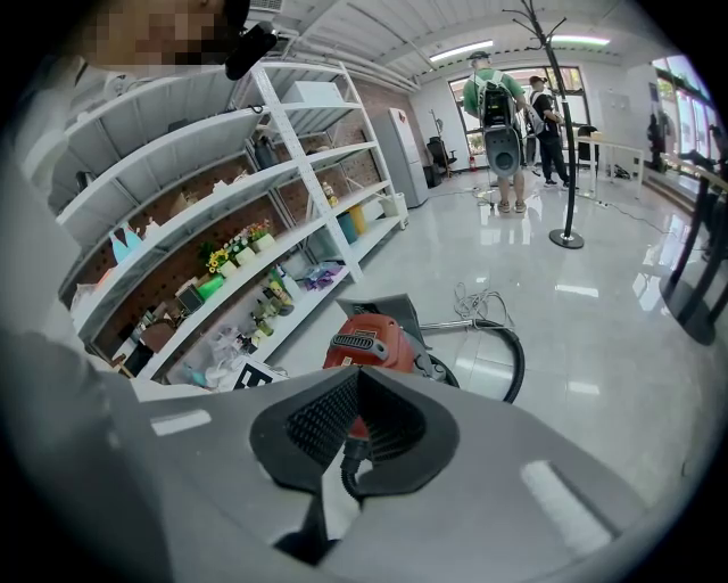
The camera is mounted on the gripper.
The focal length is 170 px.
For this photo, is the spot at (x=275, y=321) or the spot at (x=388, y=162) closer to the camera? Between the spot at (x=275, y=321) and the spot at (x=388, y=162), the one that comes first in depth is the spot at (x=275, y=321).
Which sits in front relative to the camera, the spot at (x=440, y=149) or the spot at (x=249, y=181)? When the spot at (x=440, y=149) and the spot at (x=249, y=181) are compared by distance to the camera, the closer is the spot at (x=249, y=181).
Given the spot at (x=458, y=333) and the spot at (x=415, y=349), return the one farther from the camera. Of the spot at (x=458, y=333) and the spot at (x=415, y=349), the one sitting further away is the spot at (x=458, y=333).
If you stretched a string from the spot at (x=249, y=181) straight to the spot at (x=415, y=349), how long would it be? The direct distance between the spot at (x=249, y=181) and the spot at (x=415, y=349) works out to 42.3 inches.
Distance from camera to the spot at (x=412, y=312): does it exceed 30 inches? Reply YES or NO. NO
